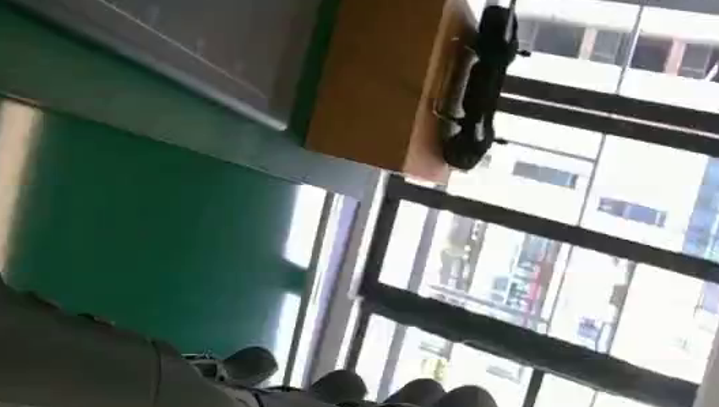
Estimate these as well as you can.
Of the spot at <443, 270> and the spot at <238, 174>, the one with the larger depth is the spot at <443, 270>.
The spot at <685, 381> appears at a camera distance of 2.50m.
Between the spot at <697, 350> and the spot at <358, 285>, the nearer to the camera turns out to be the spot at <697, 350>.
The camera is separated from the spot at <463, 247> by 2.94m.
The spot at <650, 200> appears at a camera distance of 2.63m.
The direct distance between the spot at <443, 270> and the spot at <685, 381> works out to 1.16m.
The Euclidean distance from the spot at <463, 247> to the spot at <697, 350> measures 1.11m.
